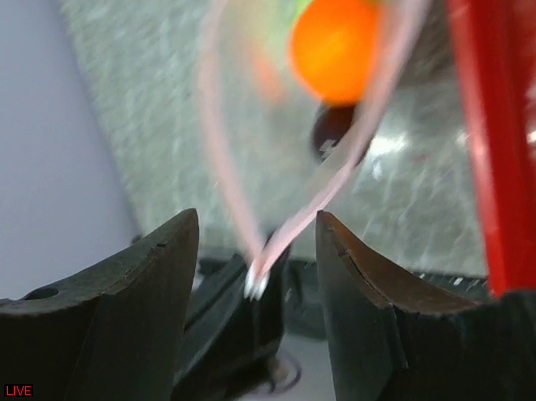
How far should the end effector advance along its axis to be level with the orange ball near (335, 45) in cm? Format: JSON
{"estimate_cm": 14.6}
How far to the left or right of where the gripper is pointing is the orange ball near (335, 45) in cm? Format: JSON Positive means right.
{"right_cm": 4.6}
